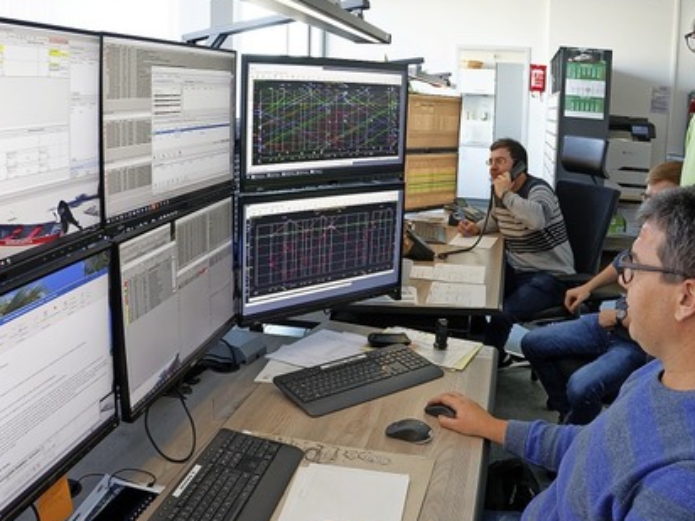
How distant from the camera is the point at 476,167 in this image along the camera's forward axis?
8885mm

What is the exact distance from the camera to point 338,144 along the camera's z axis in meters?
1.98

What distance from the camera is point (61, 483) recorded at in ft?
3.94

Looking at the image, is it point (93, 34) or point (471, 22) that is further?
point (471, 22)

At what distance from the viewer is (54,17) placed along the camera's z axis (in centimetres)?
320

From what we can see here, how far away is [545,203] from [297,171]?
2.11 metres

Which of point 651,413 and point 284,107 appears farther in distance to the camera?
point 284,107

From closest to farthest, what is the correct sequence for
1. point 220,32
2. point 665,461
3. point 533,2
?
point 665,461
point 220,32
point 533,2

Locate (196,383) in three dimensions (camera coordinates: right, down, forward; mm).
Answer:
(-348, 284, 1783)

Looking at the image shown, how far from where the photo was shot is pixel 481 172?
29.2 feet

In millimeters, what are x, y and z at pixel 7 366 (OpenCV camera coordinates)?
(-447, 140, 1013)

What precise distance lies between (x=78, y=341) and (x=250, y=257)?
66cm

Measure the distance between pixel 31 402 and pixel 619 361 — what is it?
2.04m

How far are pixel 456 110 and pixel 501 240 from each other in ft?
2.43

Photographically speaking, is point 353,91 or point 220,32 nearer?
point 353,91

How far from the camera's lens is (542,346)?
2.97m

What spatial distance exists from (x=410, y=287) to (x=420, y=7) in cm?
659

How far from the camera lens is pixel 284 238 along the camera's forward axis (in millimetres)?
1852

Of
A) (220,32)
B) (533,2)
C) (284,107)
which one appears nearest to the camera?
(284,107)

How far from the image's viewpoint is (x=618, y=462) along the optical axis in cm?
117

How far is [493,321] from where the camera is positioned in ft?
10.9

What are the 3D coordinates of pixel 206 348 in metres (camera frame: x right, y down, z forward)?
(-0.31, 0.19, 1.69)

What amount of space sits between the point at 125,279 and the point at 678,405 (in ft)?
2.94
